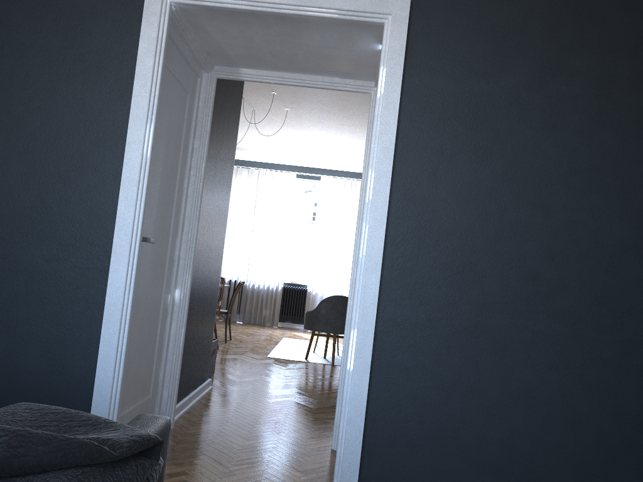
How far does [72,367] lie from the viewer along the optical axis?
2.44 meters

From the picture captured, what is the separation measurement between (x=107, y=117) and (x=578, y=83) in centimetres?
208

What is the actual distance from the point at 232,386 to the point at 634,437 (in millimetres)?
3165

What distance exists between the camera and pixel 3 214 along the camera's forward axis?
2.48m

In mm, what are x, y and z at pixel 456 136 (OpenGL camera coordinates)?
(590, 497, -2438)

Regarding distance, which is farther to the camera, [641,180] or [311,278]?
[311,278]

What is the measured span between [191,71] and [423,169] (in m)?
1.60

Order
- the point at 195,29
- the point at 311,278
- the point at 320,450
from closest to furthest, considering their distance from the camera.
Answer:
the point at 195,29
the point at 320,450
the point at 311,278

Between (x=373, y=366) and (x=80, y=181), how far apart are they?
1.53 metres

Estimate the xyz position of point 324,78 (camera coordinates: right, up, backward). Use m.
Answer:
(0.02, 1.05, -3.40)

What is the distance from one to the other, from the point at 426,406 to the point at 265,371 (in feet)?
11.0

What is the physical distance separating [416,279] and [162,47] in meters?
1.53

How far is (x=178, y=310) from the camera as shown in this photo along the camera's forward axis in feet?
11.0

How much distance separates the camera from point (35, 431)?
3.49 feet

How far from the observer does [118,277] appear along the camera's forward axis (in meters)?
2.42

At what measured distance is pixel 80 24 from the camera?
2513mm

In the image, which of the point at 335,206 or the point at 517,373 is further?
the point at 335,206

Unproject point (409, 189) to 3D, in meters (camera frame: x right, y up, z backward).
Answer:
(0.38, 0.27, -2.43)

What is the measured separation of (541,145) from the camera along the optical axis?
2.42 m

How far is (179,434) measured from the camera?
3266 millimetres

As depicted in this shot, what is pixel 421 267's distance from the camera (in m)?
2.42

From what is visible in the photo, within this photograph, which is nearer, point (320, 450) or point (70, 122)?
point (70, 122)

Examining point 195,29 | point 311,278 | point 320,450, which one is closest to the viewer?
point 195,29
